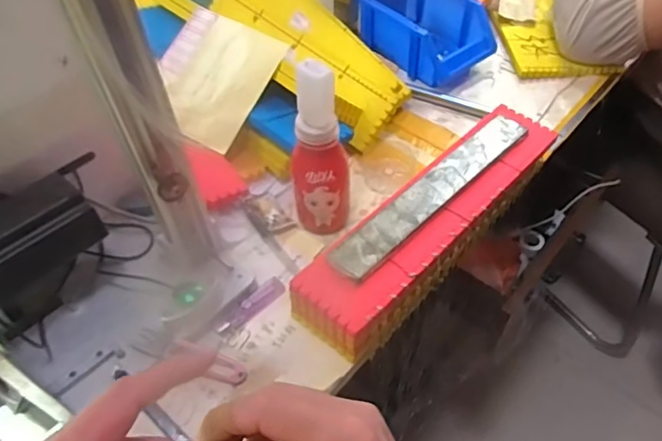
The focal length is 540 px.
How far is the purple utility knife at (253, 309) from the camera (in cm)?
53.1
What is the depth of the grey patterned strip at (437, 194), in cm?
55.1
